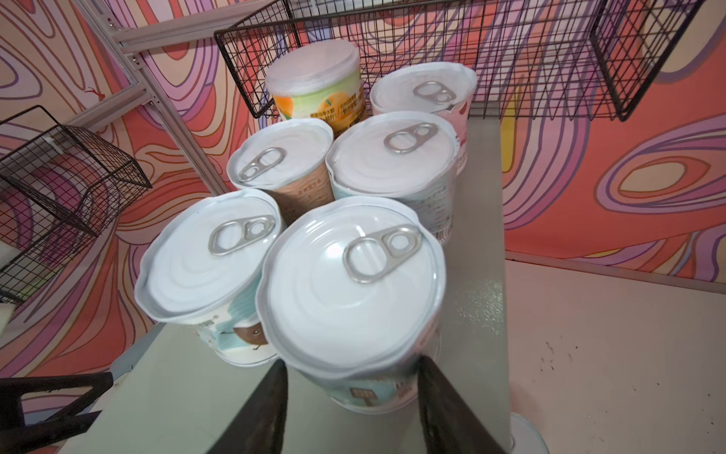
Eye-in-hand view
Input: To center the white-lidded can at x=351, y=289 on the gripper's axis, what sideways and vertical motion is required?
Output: Go 3mm to the right and 24mm up.
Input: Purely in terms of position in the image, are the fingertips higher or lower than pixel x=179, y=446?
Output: In the image, the fingertips appear higher than pixel x=179, y=446.
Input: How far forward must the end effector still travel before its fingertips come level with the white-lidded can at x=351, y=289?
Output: Around 15mm to go.
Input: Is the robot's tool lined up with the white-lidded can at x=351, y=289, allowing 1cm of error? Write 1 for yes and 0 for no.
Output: 0
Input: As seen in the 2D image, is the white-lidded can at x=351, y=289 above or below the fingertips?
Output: In the 2D image, the white-lidded can at x=351, y=289 is above the fingertips.
